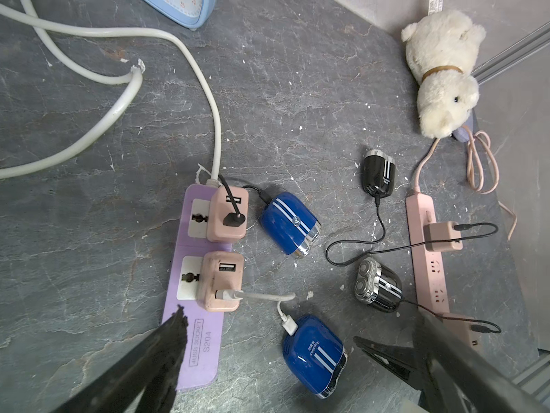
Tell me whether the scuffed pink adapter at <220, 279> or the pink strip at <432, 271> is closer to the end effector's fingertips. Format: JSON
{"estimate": "scuffed pink adapter"}
